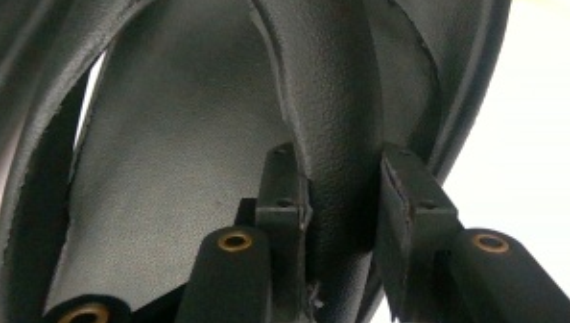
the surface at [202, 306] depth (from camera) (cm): 6
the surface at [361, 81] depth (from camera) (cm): 9
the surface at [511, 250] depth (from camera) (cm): 7
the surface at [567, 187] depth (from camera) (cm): 31
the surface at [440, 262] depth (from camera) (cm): 8
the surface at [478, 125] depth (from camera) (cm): 32
